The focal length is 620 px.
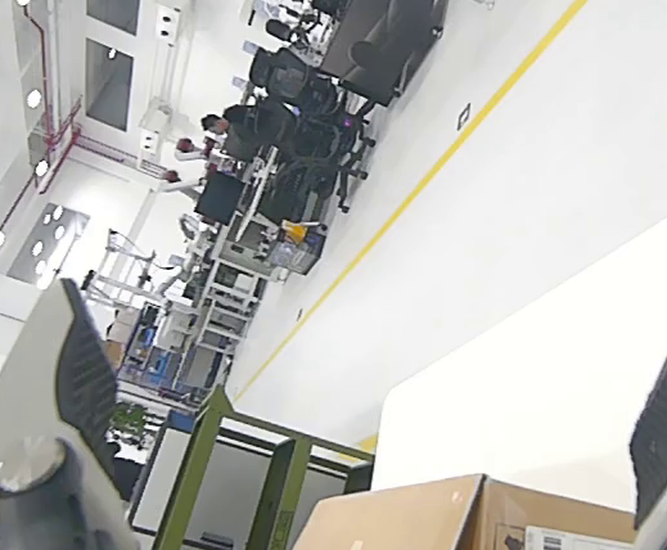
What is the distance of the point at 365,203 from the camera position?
4094 millimetres

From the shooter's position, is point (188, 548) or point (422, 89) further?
point (422, 89)

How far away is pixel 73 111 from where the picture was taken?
19.517 feet

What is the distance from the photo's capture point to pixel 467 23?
11.358 ft

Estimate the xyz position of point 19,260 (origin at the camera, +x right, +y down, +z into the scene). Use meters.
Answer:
(-2.885, -0.146, 5.859)

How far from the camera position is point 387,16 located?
3800 millimetres

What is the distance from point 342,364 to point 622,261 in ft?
9.206

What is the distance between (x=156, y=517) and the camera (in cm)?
201.2

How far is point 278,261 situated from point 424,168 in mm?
1773

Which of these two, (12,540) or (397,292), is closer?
(12,540)

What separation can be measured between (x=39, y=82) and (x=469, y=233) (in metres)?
5.012

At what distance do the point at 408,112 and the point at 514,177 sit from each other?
185.1cm

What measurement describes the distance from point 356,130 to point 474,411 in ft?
12.142

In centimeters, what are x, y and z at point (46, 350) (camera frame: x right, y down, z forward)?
(-4.7, 1.2, 10.4)

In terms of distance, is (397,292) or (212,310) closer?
(397,292)

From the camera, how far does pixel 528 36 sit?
101.78 inches

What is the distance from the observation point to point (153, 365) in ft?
18.593

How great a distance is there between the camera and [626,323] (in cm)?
52.4

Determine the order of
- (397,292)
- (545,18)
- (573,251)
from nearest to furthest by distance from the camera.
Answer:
(573,251)
(545,18)
(397,292)

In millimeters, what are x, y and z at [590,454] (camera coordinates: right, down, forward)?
(217, 155, 513)

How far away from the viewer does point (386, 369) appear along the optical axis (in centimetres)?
276.2

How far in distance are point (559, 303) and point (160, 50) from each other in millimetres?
5785

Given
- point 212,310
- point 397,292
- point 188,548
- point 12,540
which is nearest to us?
point 12,540
